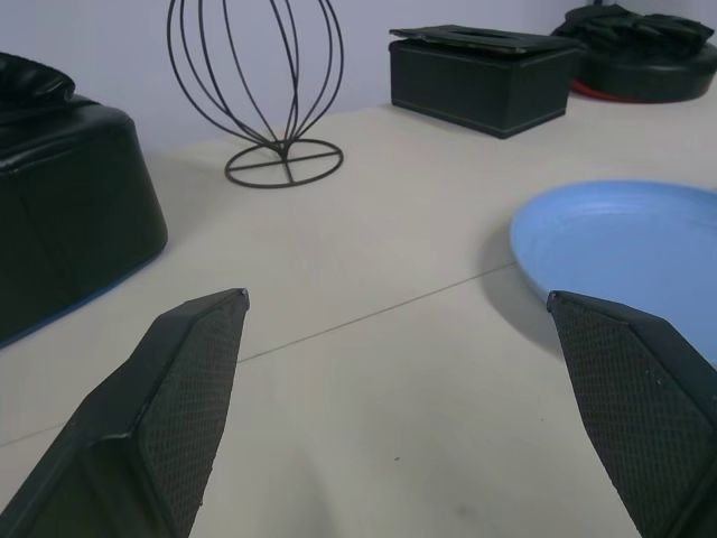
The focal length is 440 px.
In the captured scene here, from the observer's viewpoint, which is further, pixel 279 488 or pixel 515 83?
pixel 515 83

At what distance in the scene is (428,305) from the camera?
276mm

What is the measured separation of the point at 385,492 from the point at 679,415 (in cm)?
14.4

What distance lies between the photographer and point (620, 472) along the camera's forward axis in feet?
0.244

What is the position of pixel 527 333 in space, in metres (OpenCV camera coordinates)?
(0.095, 0.035, 0.249)

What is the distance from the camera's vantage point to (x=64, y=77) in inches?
12.38

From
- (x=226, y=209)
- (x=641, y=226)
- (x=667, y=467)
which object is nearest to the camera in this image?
(x=667, y=467)

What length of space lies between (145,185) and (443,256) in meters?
0.225

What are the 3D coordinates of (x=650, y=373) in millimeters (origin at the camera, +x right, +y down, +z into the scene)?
(44, 16, 67)

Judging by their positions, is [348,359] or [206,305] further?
[348,359]

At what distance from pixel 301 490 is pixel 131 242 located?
23.0cm

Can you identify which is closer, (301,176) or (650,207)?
(650,207)

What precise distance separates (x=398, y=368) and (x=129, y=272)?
221mm

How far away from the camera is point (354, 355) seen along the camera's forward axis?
0.808 feet

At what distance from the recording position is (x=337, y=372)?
23.7 centimetres

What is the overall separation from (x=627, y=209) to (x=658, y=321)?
31.0cm

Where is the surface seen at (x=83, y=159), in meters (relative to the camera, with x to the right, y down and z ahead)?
(-0.175, -0.071, 0.279)

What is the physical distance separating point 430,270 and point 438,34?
384 mm

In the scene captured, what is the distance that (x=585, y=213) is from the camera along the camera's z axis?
1.106 feet

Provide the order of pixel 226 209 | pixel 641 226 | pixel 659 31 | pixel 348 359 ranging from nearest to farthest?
pixel 348 359 < pixel 641 226 < pixel 226 209 < pixel 659 31

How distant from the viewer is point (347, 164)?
469mm

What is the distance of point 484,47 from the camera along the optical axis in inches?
18.70

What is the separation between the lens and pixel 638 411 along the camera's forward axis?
0.070m
